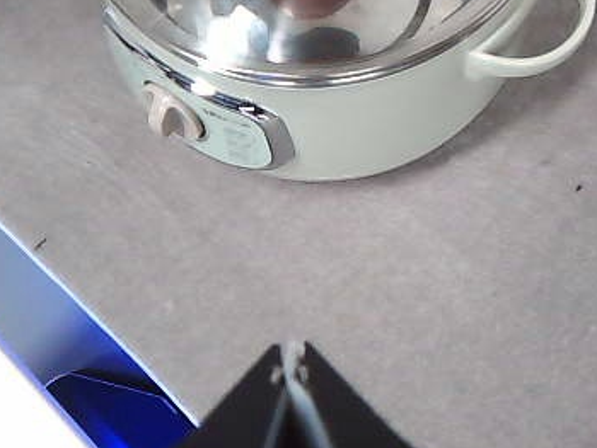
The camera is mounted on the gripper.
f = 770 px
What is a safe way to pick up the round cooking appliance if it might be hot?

Switch it off, let it cool, and lift it by its side handles.

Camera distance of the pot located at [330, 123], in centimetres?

37.8

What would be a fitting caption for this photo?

Electric cooker on a grey surface

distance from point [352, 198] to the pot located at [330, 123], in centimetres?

10.2

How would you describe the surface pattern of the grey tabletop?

Mottled, with a few dark specks

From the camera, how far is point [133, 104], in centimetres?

50.4

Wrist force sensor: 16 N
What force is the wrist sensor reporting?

16 N

